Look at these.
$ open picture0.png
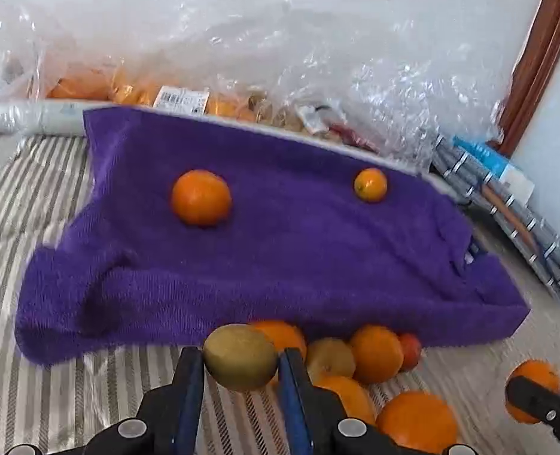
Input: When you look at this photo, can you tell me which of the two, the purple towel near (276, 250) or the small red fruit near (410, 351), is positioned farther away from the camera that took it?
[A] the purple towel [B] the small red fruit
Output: A
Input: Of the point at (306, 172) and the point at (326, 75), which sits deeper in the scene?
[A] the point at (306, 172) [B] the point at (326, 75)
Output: B
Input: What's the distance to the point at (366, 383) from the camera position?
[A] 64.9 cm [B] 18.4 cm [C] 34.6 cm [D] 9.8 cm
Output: B
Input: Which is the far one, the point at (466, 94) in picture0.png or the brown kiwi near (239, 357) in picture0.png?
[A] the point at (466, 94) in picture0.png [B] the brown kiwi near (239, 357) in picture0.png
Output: A
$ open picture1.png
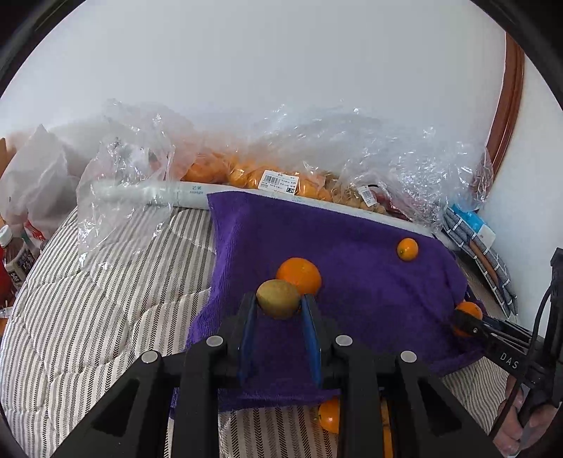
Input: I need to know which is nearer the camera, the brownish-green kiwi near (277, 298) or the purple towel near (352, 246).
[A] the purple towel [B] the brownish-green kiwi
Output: B
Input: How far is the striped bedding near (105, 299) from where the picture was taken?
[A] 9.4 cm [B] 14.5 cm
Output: B
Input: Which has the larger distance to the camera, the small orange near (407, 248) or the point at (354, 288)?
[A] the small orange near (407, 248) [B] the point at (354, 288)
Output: A
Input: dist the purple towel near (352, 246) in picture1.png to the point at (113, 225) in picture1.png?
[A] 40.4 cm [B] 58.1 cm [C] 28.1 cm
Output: C
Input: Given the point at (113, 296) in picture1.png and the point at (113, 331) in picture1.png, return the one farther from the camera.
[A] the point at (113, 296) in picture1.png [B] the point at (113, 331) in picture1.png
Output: A
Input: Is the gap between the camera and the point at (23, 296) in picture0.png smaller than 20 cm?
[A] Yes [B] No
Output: A
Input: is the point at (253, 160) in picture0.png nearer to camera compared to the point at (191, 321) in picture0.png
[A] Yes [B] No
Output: B
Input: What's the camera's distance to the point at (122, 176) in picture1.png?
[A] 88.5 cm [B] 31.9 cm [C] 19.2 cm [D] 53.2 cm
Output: C
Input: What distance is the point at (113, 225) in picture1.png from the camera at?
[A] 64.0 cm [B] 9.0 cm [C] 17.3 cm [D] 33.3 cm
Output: C
